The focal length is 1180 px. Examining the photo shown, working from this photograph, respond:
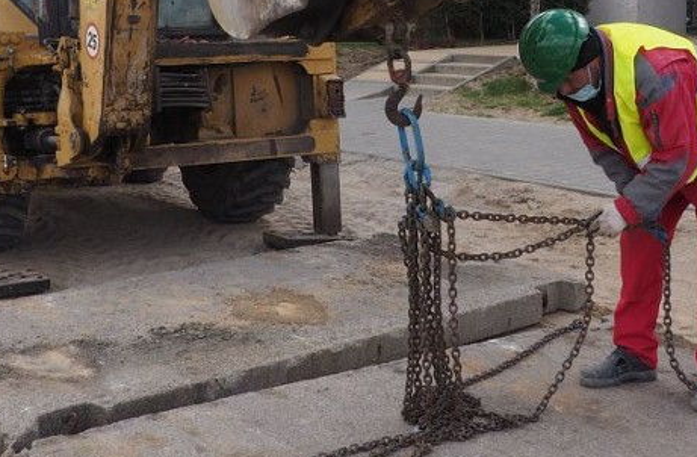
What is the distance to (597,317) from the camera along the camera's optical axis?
5973 millimetres

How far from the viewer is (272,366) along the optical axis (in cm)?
485

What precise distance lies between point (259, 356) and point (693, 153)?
6.37 ft

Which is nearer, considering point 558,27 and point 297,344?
point 558,27

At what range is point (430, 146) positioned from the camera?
12.8 metres

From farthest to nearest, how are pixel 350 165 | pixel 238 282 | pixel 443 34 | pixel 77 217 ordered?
pixel 443 34 → pixel 350 165 → pixel 77 217 → pixel 238 282

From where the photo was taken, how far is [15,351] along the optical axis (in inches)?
197

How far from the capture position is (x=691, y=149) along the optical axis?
4.06 metres

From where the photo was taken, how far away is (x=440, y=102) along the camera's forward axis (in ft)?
54.5

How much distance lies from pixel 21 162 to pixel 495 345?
112 inches

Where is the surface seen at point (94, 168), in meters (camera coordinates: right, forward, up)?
(-1.39, 6.42, 0.33)

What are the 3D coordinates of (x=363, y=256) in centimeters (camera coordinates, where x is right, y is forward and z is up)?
(8, 658, -15)

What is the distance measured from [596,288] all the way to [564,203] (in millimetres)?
2690

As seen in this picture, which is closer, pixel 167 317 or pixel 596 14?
pixel 167 317

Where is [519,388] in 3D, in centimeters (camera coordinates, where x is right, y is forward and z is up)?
(67, 467, -63)

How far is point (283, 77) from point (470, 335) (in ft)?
7.81

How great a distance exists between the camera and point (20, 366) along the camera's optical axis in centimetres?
482

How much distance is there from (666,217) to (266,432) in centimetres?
175

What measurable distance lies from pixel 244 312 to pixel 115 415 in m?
1.22

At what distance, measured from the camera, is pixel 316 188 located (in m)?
7.46

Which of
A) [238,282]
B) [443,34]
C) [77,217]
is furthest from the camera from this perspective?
[443,34]

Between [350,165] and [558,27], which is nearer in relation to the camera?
[558,27]

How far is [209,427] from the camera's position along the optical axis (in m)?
4.23
